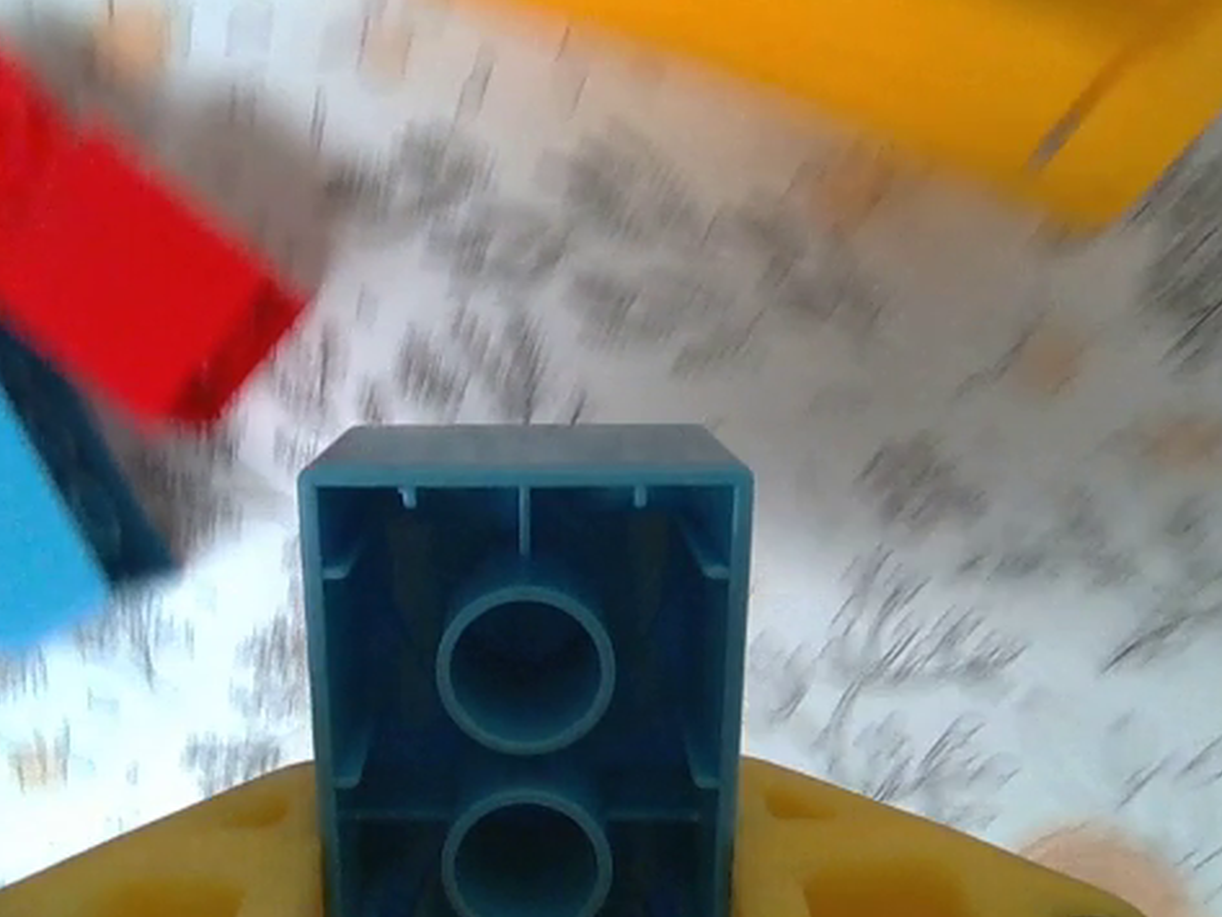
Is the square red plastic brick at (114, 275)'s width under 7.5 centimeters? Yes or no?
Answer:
Yes.
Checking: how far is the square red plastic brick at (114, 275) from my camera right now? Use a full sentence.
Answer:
Along the camera's viewing axis, the square red plastic brick at (114, 275) is 15.5 centimeters out.
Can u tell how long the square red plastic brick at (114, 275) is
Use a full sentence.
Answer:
Measured along its longest side, the square red plastic brick at (114, 275) is about 4.4 centimeters.
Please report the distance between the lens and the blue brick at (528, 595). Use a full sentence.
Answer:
The blue brick at (528, 595) sits 7.6 centimeters from the camera.
